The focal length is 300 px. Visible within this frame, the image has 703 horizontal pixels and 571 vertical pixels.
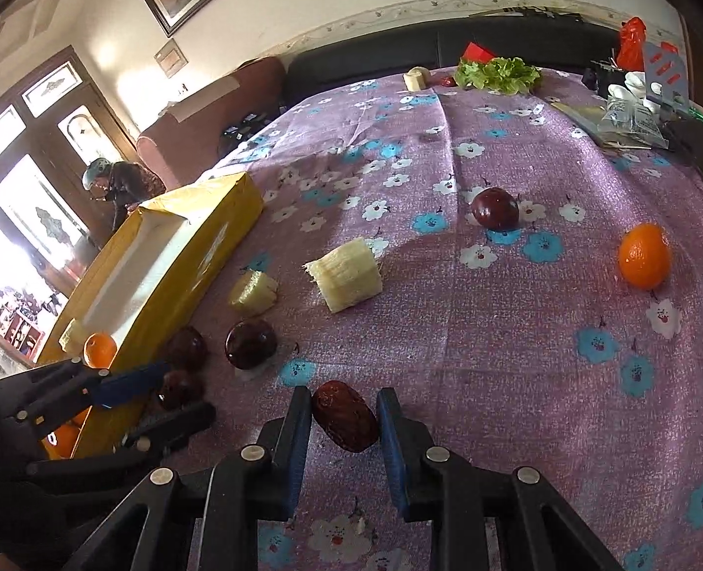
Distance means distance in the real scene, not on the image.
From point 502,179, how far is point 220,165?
42.6cm

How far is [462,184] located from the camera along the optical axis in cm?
19.9

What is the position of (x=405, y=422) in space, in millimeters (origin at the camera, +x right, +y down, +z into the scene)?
(18, 44, 91)

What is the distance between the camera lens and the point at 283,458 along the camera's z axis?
0.07m

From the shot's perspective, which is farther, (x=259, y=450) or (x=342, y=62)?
(x=342, y=62)

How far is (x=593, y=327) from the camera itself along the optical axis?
107 millimetres

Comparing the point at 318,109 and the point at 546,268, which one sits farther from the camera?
the point at 318,109

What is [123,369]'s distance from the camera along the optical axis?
15.0 cm

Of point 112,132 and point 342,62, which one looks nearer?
point 342,62

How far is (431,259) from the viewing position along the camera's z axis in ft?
0.54

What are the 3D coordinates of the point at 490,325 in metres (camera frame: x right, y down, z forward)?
(0.064, 0.017, 0.128)

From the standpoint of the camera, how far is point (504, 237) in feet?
0.52

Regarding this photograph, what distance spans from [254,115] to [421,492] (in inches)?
64.33

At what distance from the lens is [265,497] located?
0.197 feet

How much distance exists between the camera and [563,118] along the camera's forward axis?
0.21 metres

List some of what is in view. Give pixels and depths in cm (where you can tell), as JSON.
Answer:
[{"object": "sofa", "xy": [207, 109], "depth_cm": 112.4}, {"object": "person", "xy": [117, 184], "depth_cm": 160.0}, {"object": "orange", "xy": [644, 255]}, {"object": "wrinkled red date", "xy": [345, 415], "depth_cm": 10.1}]

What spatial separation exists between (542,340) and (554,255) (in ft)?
0.18

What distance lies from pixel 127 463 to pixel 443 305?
164 mm
